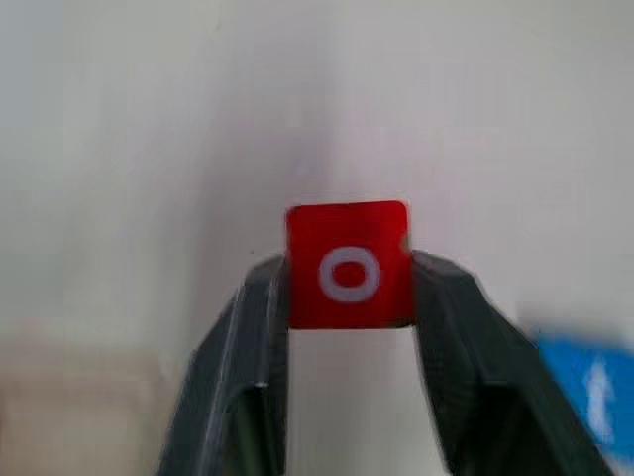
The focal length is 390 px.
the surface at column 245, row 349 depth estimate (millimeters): 65
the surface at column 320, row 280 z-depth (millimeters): 98
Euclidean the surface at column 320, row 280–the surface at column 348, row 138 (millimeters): 70
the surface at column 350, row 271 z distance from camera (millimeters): 98
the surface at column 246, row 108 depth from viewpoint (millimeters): 158
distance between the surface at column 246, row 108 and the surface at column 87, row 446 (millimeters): 135
